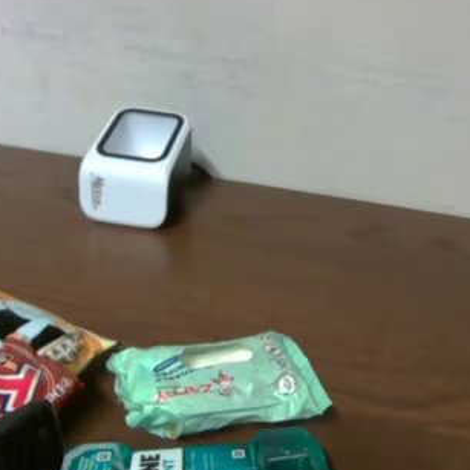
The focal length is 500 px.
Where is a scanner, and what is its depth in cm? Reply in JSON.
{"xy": [137, 166], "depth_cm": 46.1}
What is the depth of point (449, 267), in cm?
48.7
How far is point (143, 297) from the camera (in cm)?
39.3
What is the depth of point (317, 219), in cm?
54.5
